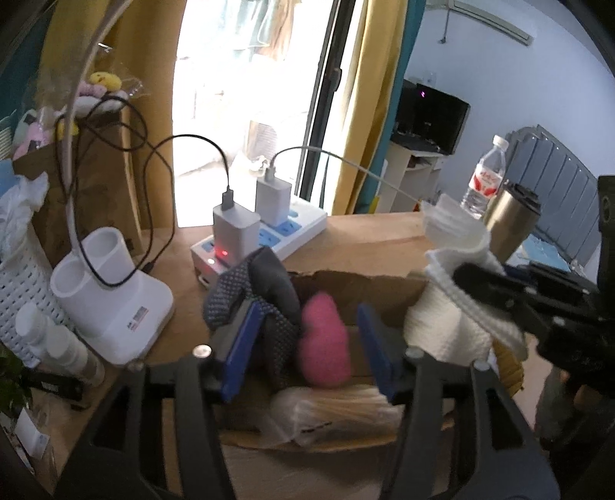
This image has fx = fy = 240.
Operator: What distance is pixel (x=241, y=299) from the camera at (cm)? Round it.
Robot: I'd say 16 centimeters.
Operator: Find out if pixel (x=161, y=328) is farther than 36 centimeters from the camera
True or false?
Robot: false
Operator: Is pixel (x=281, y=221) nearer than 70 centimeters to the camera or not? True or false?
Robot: true
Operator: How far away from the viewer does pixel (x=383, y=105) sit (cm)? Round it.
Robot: Pixel (x=383, y=105) sits about 79 centimeters away.
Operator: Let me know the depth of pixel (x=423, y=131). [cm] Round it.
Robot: Depth: 144 centimeters.
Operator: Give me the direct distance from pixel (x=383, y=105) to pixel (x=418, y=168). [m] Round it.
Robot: Straight line: 0.57 meters.
